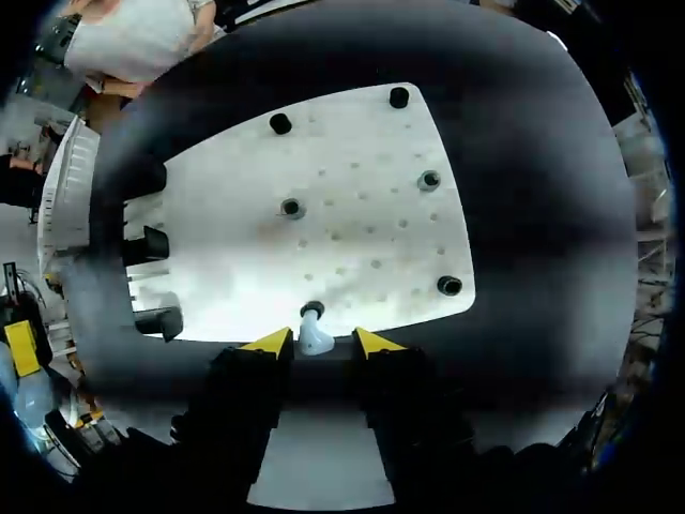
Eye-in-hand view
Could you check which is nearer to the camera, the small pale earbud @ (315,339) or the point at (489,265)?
The small pale earbud @ (315,339).

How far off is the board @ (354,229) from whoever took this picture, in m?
0.130m.

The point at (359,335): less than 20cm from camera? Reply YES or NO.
YES.

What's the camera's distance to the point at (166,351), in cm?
16.4cm.

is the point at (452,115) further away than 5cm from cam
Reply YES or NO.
YES.

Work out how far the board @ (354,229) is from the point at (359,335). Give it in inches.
2.3in.

